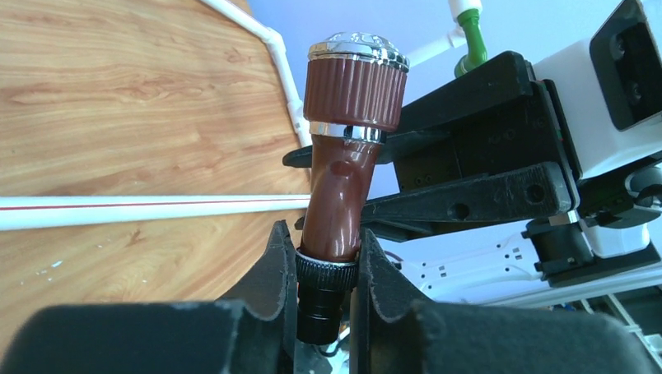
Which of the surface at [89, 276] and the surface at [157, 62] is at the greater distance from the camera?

The surface at [157, 62].

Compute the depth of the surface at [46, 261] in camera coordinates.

About 11.2 in.

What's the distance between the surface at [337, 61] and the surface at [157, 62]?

About 17.6 in.

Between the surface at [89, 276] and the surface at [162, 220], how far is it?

About 3.9 in.

